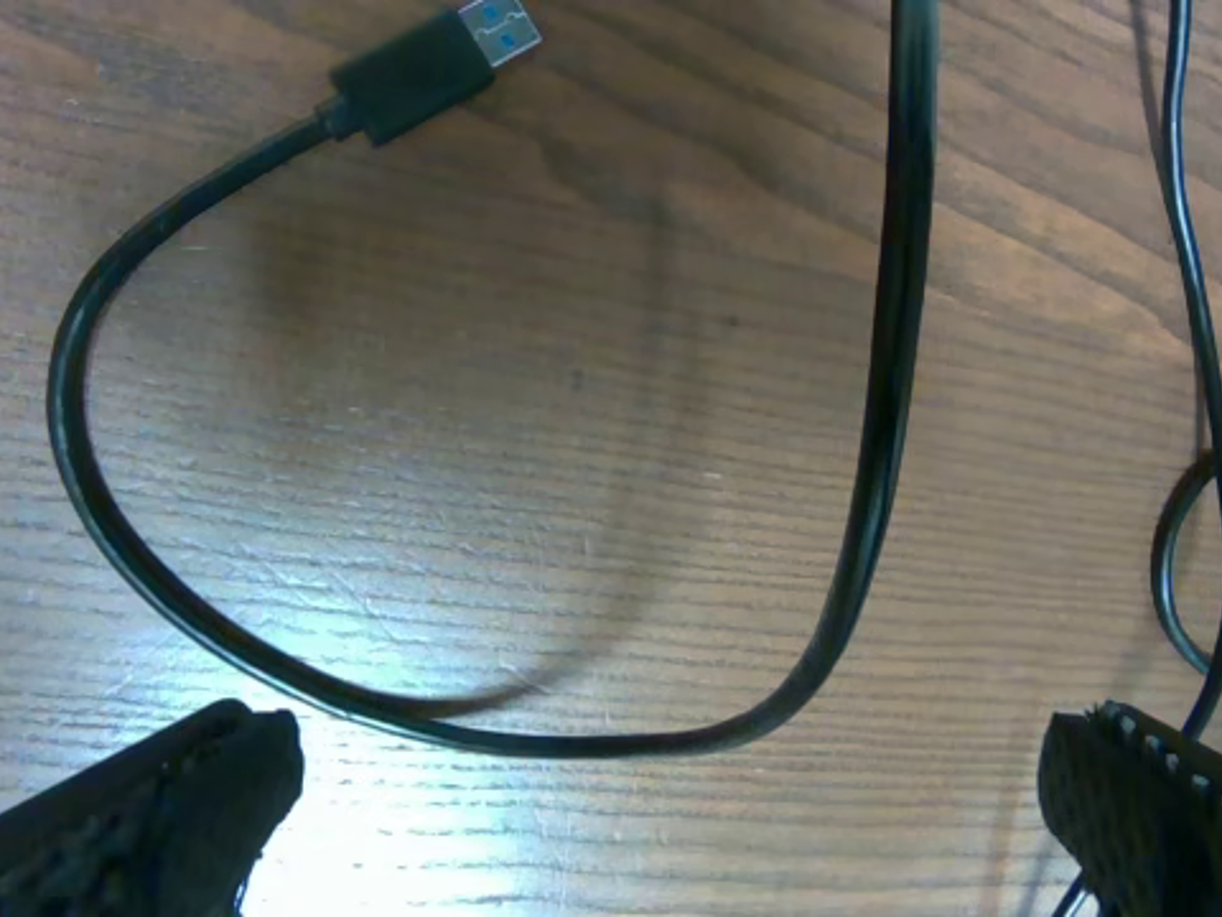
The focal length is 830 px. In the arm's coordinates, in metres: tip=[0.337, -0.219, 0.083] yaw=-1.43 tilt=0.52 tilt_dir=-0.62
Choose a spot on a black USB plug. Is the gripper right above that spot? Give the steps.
Black USB plug: at (400, 85)
Going straight down, the gripper lands at: (516, 577)
Offset right in the image ≈ -0.023 m
Offset up in the image ≈ 0.098 m
Image right, in the arm's axes = (cos(yaw), sin(yaw)) = (cos(-1.43), sin(-1.43)) = (0.140, -0.990)
Image up, in the arm's axes = (-sin(yaw), cos(yaw)) = (0.990, 0.140)
Move = offset right × image right + offset up × image up = -0.023 × (0.140, -0.990) + 0.098 × (0.990, 0.140) = (0.094, 0.036) m
New position = tip + move = (0.337, -0.219) + (0.094, 0.036) = (0.431, -0.183) m
Length of the move = √(0.094² + 0.036²) = 0.101 m
Lined up (within 0.02 m)? 0.101 ≥ 0.02, so no
